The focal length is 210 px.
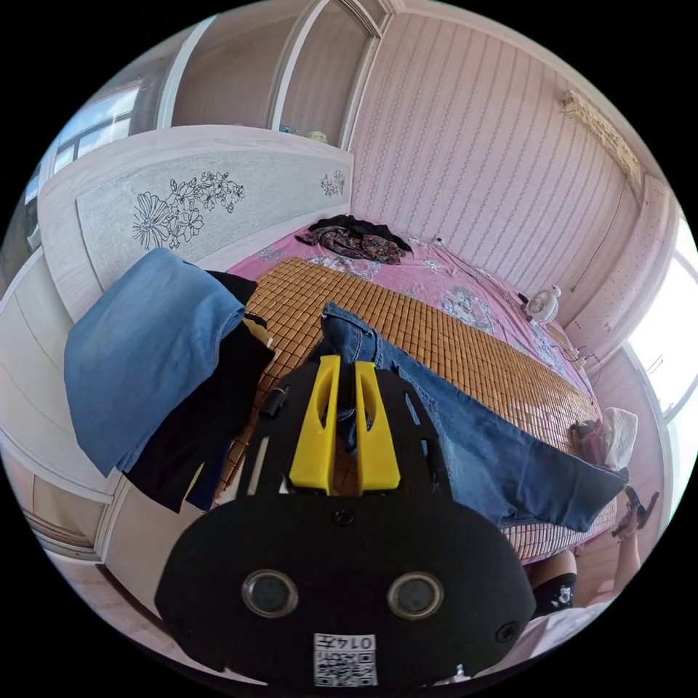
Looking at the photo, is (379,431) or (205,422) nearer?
(379,431)

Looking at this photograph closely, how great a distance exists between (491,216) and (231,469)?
260.3 cm

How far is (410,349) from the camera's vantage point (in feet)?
2.328

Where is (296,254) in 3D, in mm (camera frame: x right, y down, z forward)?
(-299, -555, 1018)

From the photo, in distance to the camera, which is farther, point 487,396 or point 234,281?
point 487,396

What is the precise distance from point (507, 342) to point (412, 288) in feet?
2.052

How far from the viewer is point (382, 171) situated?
5.042 ft

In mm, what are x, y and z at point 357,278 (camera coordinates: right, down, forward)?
(31, -377, 963)

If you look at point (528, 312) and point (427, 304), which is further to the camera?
point (528, 312)

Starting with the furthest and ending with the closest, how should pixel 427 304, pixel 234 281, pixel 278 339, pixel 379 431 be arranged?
pixel 427 304 > pixel 278 339 > pixel 234 281 > pixel 379 431

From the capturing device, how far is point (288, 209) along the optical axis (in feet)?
3.236

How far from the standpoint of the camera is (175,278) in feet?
0.766

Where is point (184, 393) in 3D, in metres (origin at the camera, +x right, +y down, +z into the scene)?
(-0.204, 0.046, 0.199)

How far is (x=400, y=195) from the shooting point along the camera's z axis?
1.669 meters

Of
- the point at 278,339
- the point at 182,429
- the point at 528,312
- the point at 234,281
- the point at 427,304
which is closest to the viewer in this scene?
the point at 182,429

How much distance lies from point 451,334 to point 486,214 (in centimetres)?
174.4

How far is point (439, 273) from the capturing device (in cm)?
132.3

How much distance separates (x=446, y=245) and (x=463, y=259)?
0.892ft

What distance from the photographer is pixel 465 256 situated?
74.40 inches

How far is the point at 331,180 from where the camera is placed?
1291 millimetres

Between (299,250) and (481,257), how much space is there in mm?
1945

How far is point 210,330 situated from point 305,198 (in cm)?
132.4

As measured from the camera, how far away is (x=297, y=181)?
3.069ft
